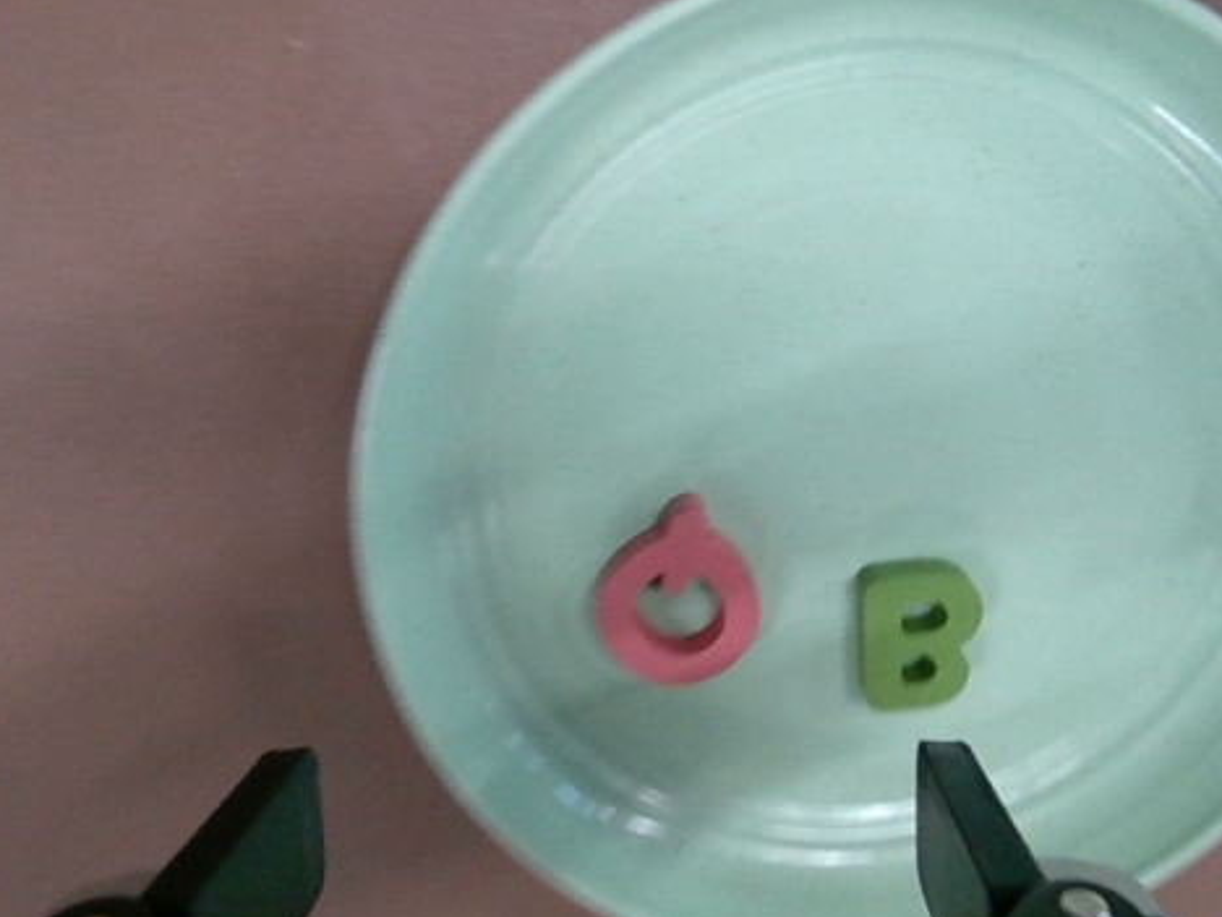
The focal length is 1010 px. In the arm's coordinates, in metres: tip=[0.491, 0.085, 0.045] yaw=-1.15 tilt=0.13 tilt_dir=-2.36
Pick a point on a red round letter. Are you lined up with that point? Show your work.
Red round letter: at (680, 599)
Where the gripper would land: (619, 640)
Gap right in the picture ≈ 0.013 m
Gap up in the picture ≈ 0.006 m
Picture right, in the arm's axes = (cos(yaw), sin(yaw)) = (cos(-1.15), sin(-1.15)) = (0.408, -0.913)
Picture up, in the arm's axes = (-sin(yaw), cos(yaw)) = (0.913, 0.408)
Move = gap right · picture right + gap up · picture up = 0.013 · (0.408, -0.913) + 0.006 · (0.913, 0.408) = (0.011, -0.009) m
New position = tip + move = (0.491, 0.085) + (0.011, -0.009) = (0.502, 0.076) m
Distance to move = √(0.011² + (-0.009)²) = 0.014 m
Lined up (within 0.02 m)? 0.014 < 0.02, so yes
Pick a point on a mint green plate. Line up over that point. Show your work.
Mint green plate: at (1202, 231)
Where the gripper would land: (619, 640)
Gap right in the picture ≈ 0.113 m
Gap up in the picture ≈ 0.080 m
Picture right, in the arm's axes = (cos(yaw), sin(yaw)) = (cos(-1.15), sin(-1.15)) = (0.408, -0.913)
Picture up, in the arm's axes = (-sin(yaw), cos(yaw)) = (0.913, 0.408)
Move = gap right · picture right + gap up · picture up = 0.113 · (0.408, -0.913) + 0.080 · (0.913, 0.408) = (0.119, -0.071) m
New position = tip + move = (0.491, 0.085) + (0.119, -0.071) = (0.610, 0.014) m
Distance to move = √(0.119² + (-0.071)²) = 0.139 m
Already lined up (within 0.02 m)? 0.139 ≥ 0.02, so no
